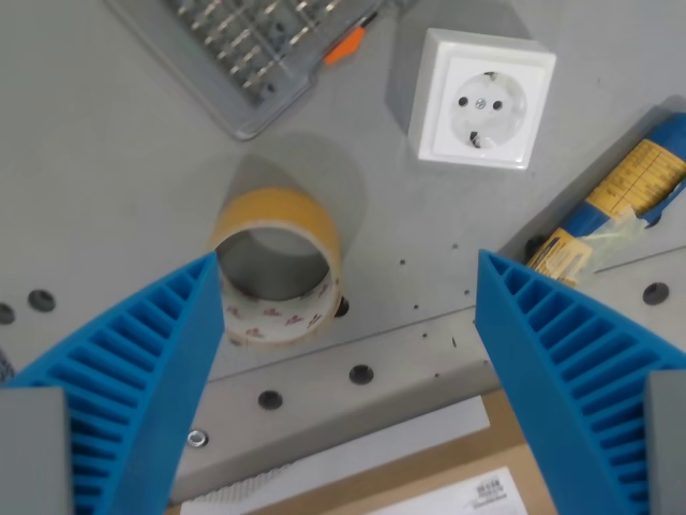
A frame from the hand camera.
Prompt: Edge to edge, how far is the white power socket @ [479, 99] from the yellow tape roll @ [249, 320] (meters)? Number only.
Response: 0.069

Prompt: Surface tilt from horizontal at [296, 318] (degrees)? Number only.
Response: 90

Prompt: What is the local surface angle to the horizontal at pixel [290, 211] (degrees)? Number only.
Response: 89

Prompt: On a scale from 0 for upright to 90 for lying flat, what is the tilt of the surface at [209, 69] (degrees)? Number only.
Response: 86

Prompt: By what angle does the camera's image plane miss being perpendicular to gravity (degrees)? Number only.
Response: 26

